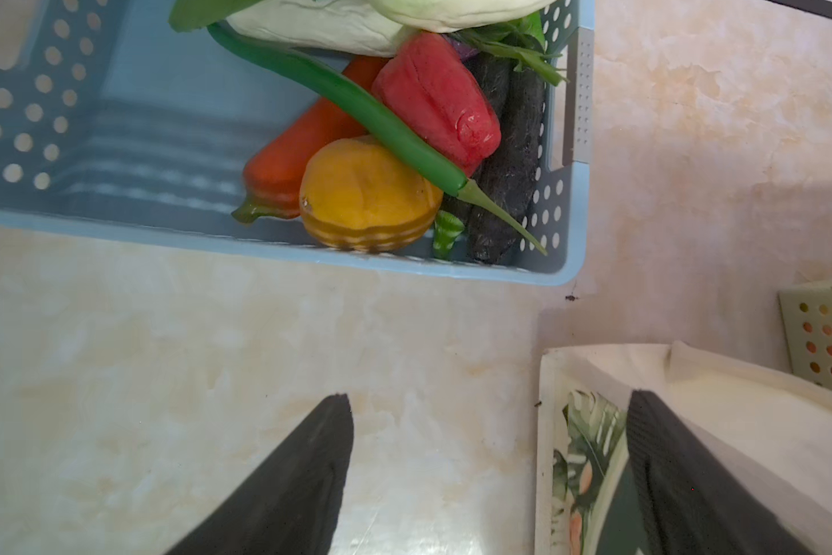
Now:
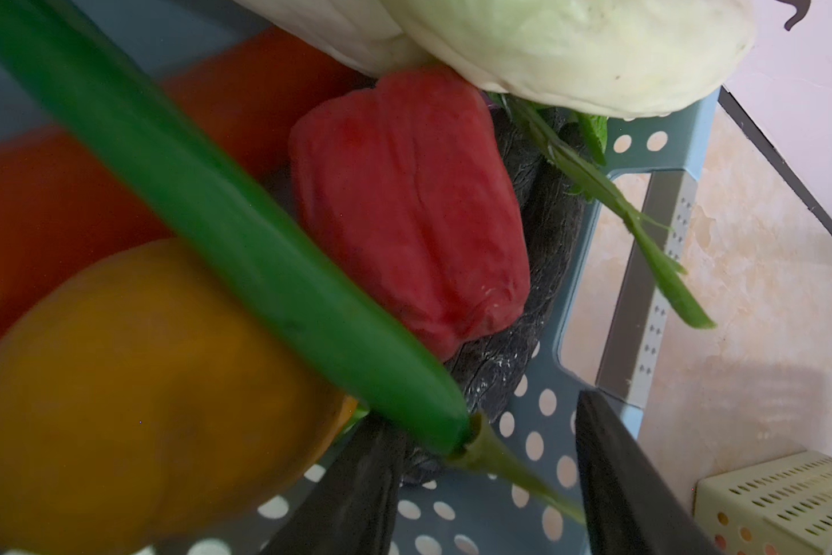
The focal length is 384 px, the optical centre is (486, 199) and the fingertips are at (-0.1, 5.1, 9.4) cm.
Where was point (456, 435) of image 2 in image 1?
[458, 186]
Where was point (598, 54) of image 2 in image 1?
out of view
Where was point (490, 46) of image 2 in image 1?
[421, 8]
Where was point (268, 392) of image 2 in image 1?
[389, 170]
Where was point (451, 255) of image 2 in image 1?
[441, 102]
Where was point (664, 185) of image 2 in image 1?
[573, 43]
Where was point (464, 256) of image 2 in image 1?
[446, 100]
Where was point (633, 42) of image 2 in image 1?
out of view
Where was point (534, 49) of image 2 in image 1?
[436, 0]
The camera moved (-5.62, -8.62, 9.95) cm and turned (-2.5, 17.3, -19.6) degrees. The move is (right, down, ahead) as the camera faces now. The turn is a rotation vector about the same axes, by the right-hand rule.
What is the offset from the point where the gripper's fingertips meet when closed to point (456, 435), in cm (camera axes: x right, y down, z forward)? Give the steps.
In image 1: (458, 186)
Lens distortion: small
Corrected for the turn = (458, 186) rotated by (2.5, -17.3, 19.6) degrees = (347, 138)
Parallax in y = 138 - 435 = -297 px
Pixels from centre = 138 - 199 = -61 px
Depth = (focal length * move down - pixels from centre * move ahead) / parallax = (384 * (-8.62) - (-61) * 9.95) / (-297) = (-3310.08 - (-606.95)) / (-297) = -2703.13 / (-297) = 9.1 cm
Right of the camera ~ -0.7 cm
Down from the camera ~ 5.2 cm
Offset = (right, down, depth) - fingertips = (-0.7, 5.2, 9.1) - (-0.1, 5.1, 9.4) = (-0.6, 0.1, -0.3) cm
Is that point where the fingertips would close? yes
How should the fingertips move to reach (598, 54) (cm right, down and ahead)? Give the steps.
In image 1: out of view, so can't triangulate
Depth by eye ~ 8.6 cm
Right of the camera ~ 2.5 cm
Down from the camera ~ -3.0 cm
Offset = (right, down, depth) - fingertips = (2.5, -3.0, 8.6) - (-0.1, 5.1, 9.4) = (2.6, -8.1, -0.8) cm
Is that point where the fingertips would close? no
